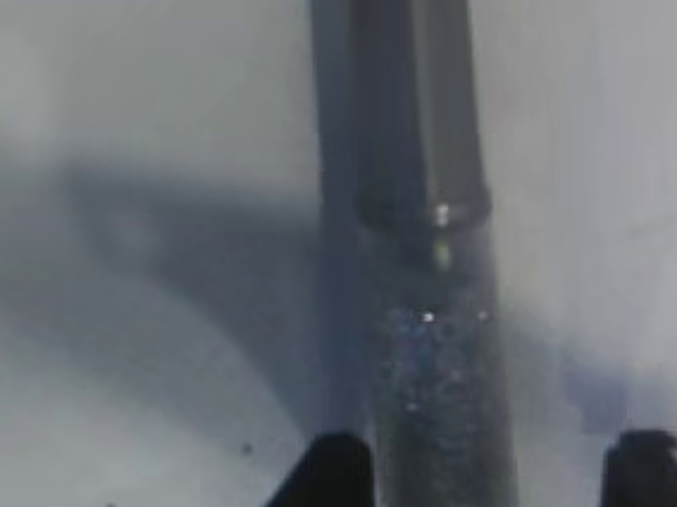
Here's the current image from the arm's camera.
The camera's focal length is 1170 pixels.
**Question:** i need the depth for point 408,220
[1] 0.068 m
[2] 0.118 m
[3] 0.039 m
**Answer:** [2]

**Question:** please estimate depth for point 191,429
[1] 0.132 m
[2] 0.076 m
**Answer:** [1]

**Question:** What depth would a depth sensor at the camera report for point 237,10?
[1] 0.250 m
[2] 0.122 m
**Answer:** [2]

